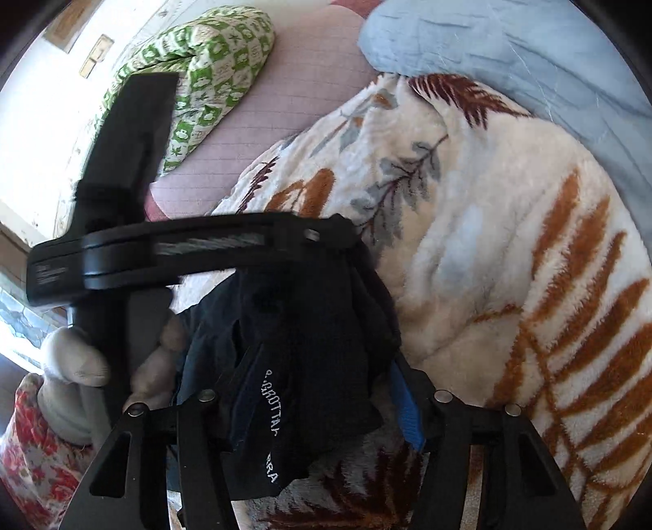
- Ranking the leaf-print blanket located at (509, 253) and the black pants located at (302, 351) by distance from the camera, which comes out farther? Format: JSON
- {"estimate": "black pants"}
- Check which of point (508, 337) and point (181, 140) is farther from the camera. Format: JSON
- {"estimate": "point (181, 140)"}
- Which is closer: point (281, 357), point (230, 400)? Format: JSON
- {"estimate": "point (230, 400)"}
